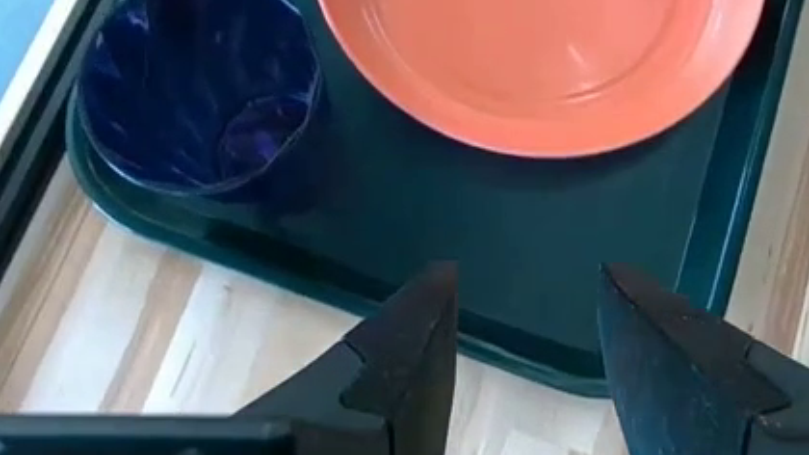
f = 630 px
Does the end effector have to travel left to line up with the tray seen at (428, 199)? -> Yes
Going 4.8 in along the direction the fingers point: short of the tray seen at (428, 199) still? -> Yes
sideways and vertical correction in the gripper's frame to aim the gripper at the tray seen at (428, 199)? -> Left: 1.5 in, then down: 2.7 in
